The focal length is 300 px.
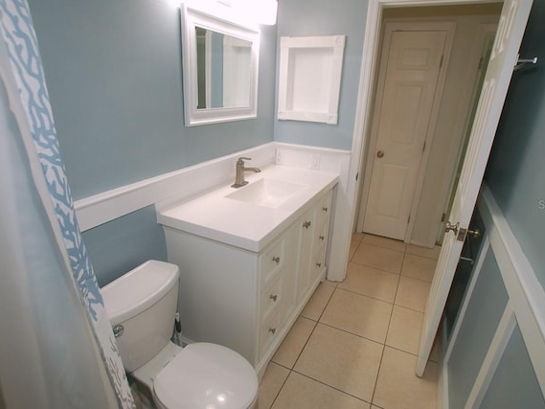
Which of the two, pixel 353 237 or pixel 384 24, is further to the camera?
pixel 353 237

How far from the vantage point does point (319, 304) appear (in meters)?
2.21

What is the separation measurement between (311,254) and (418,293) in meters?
1.03

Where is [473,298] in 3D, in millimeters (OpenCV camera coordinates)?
(925, 432, 1375)

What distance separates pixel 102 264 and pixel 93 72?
718 mm

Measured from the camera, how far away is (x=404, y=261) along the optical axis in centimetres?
282

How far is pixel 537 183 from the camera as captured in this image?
3.08 ft

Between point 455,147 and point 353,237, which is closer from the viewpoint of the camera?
point 455,147

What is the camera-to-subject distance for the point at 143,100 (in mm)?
1290

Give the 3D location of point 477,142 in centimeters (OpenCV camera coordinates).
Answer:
(87, -26, 126)

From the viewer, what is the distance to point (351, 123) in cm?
207

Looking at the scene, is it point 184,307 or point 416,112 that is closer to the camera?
point 184,307

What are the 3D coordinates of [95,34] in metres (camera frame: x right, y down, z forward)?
(-0.61, -0.58, 1.07)

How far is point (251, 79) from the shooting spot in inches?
75.7

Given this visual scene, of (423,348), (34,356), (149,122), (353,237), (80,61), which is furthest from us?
(353,237)

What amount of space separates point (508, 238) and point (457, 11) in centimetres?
217

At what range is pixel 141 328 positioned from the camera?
1104mm

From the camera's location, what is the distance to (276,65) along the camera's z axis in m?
2.14

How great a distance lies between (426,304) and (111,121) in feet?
7.34

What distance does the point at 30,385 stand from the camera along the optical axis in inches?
29.0

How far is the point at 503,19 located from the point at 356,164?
1.06 metres

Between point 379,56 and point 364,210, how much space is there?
150 cm

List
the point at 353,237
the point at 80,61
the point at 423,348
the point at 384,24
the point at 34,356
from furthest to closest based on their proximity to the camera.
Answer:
the point at 353,237, the point at 384,24, the point at 423,348, the point at 80,61, the point at 34,356
